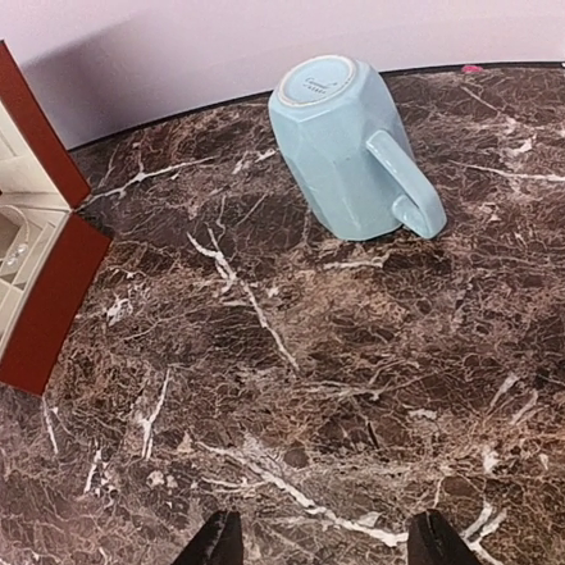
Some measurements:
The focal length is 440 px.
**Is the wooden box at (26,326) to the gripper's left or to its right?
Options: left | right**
left

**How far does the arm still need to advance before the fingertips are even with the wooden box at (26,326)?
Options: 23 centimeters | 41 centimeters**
23 centimeters

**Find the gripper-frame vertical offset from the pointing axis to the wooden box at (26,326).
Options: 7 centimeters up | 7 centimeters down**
7 centimeters down

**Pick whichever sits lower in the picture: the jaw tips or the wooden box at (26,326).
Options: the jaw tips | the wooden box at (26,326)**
the jaw tips

